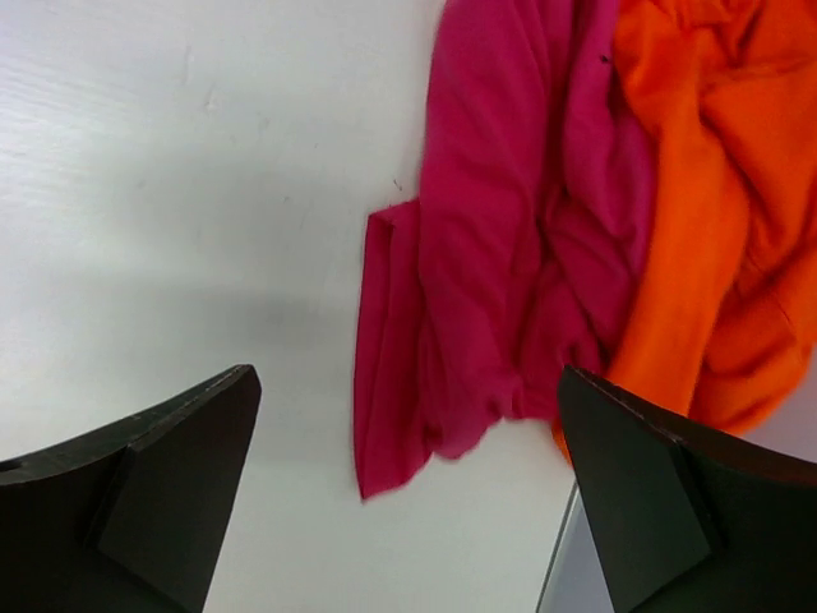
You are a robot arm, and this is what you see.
### Suppose the picture is shown in a mirror. Does the rumpled orange t-shirt seen at (715, 192) then appear on the left?
yes

### If the hand sits mid-frame, which side of it, left or right, has less room to spare because of the rumpled orange t-shirt seen at (715, 192)?
right

